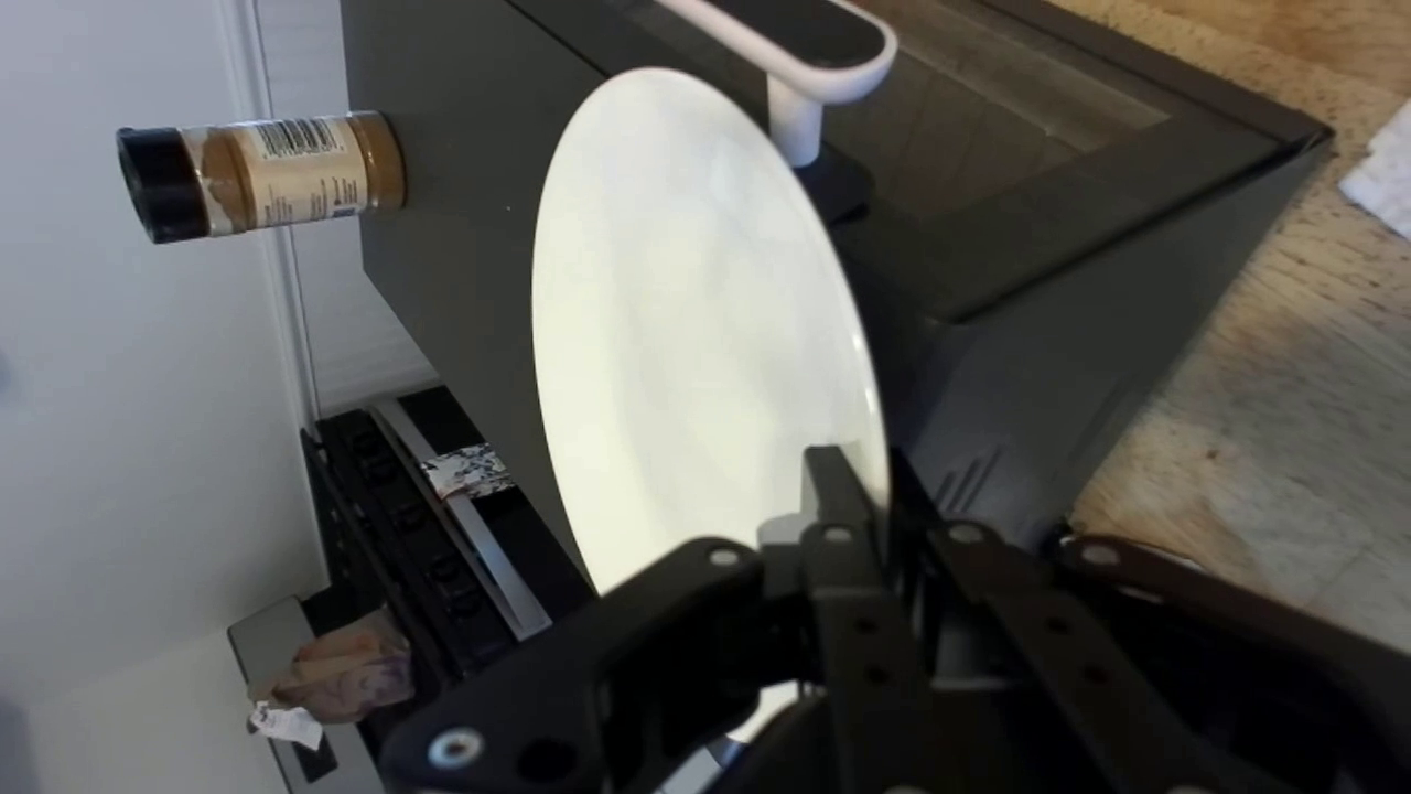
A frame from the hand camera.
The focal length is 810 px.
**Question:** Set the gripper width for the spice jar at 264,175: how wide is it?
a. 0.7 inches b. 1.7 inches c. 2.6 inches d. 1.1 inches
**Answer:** b

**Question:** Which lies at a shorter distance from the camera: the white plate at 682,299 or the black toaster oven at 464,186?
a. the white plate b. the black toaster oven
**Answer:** a

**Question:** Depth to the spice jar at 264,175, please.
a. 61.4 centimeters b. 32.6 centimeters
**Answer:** b

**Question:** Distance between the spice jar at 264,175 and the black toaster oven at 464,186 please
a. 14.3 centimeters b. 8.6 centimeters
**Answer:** b

